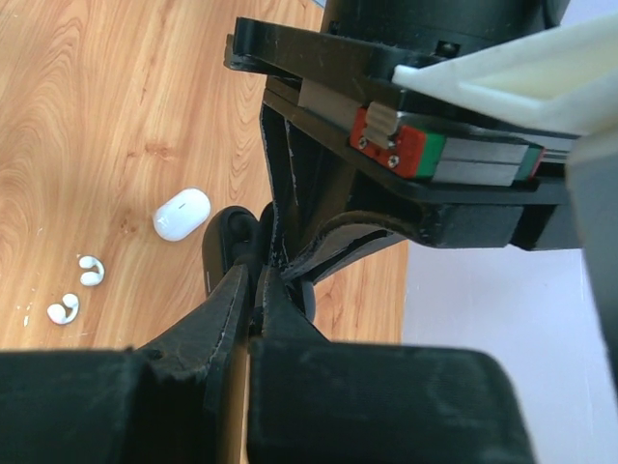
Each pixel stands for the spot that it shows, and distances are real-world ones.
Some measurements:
Input: What's the as-the-crow-flies distance from point (77, 192) to point (400, 127)? Roughly is fine.
Output: 387 millimeters
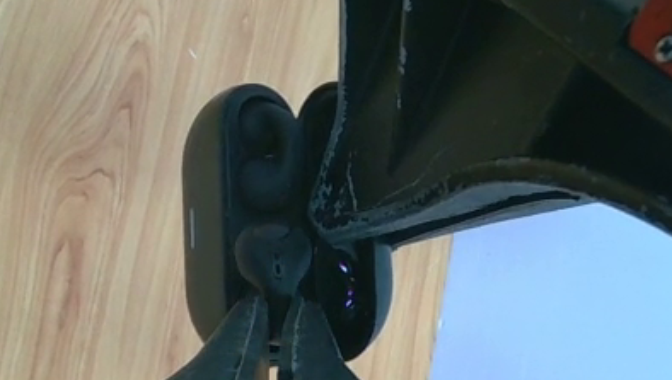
Input: What's the as-the-crow-flies distance from point (215, 2) to point (101, 97)? Roughly is fine.
Output: 103 millimeters
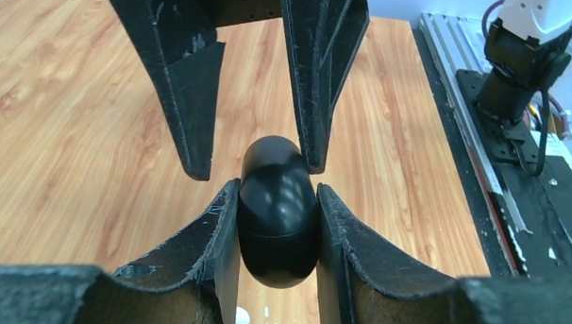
Input: What's the as-the-crow-flies distance from point (198, 241) to point (485, 162)? Roughly is fine.
Output: 500 millimeters
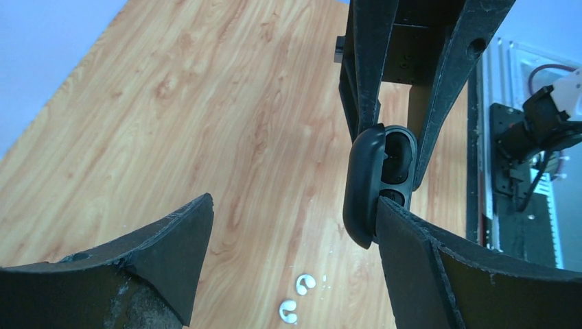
Input: What's the as-the-crow-flies distance from point (502, 240) to point (246, 68)? Roughly is fine.
Output: 534 millimeters
